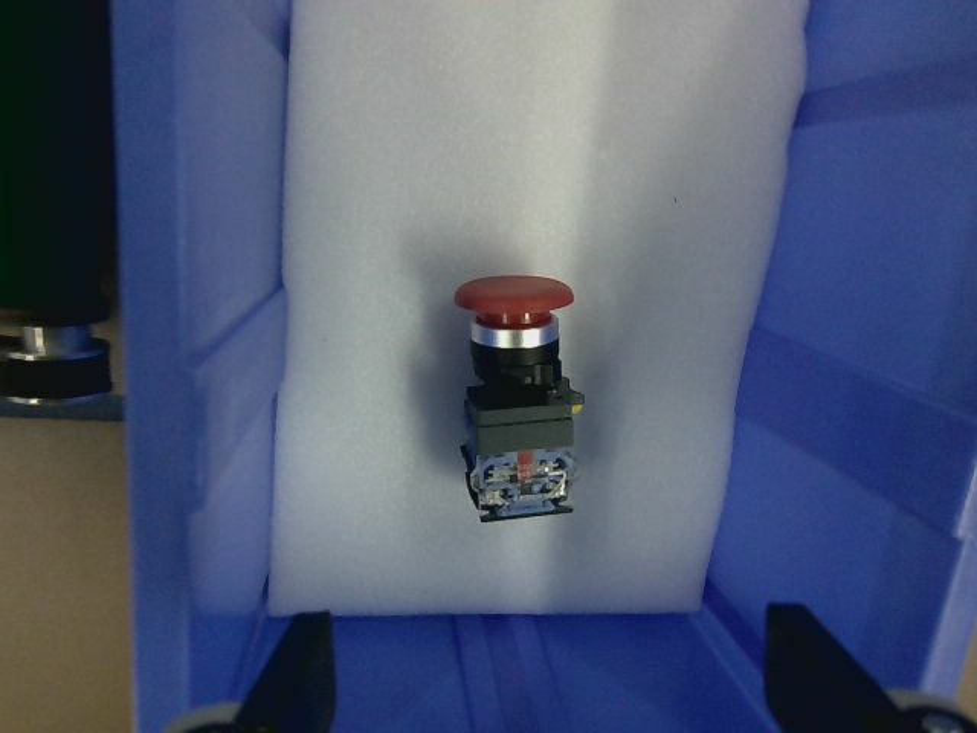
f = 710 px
Measured from the gripper fingertips, where does the red button sit? Use centimeters and the camera axes x right, y down, z forward, and give x, y, z. Answer: -0.5, -7.8, 6.0
